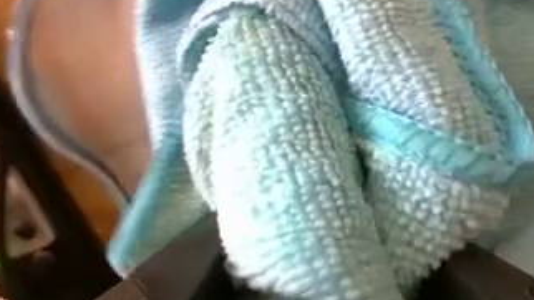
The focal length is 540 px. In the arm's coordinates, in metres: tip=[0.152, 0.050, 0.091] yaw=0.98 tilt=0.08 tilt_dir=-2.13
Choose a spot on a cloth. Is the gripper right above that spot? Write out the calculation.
Cloth: at (332, 135)
Spot straight below the gripper: (322, 239)
Error right in the image ≈ 0.000 m
Error up in the image ≈ 0.028 m
Image right, in the arm's axes = (cos(yaw), sin(yaw)) = (cos(0.98), sin(0.98)) = (0.557, 0.830)
Image up, in the arm's axes = (-sin(yaw), cos(yaw)) = (-0.830, 0.557)
Move = error right · image right + error up · image up = 0.000 · (0.557, 0.830) + 0.028 · (-0.830, 0.557) = (-0.023, 0.016) m
Target = tip + move = (0.152, 0.050) + (-0.023, 0.016) = (0.129, 0.066) m
Distance to move = √((-0.023)² + 0.016²) = 0.028 m
Lined up (within 0.02 m)? 0.028 ≥ 0.02, so no
